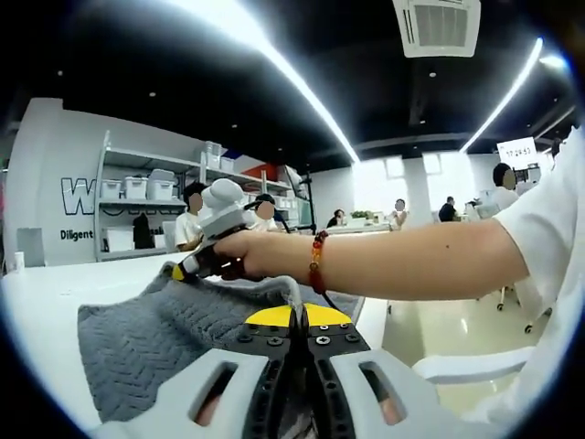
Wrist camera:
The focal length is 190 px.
- Identify whichever of the point at (349, 243) and the point at (415, 164) lies farther from the camera.
- The point at (415, 164)
- How far apart are the point at (285, 93) and the point at (415, 164) in real space, point to point? A rough figure will do. Spell it out.
- Fourteen feet
- The point at (285, 93) is it farther from camera than the point at (328, 256)? Reply YES or NO.
- YES
- Give me the range from the camera to the point at (155, 159). A rough figure will do. Spell it out.
- Six feet
- distance camera the point at (308, 222)
A rough figure will do. Spell it out.
- Seven feet
